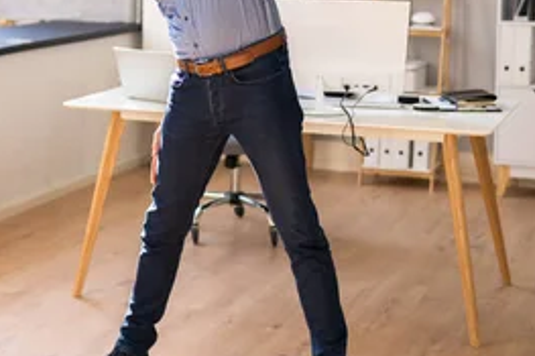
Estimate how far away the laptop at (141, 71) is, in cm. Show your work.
Opposite edges: (116, 66), (175, 66)
Actual span: about 22.6 cm
Span in the image = 175 - 116 = 59 px
Focal length: about 1340 px
Depth = focal length * actual span / span in the image = 1340 * 22.6 / 59 = 513.3 cm
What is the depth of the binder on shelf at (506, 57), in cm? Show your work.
Opposite edges: (506, 23), (504, 84)
Actual span: about 31.9 cm
Span in the image = sqrt((506 - 504)^2 + (84 - 23)^2) = 61 px
Depth = focal length * actual span / span in the image = 1340 * 31.9 / 61 = 700.8 cm
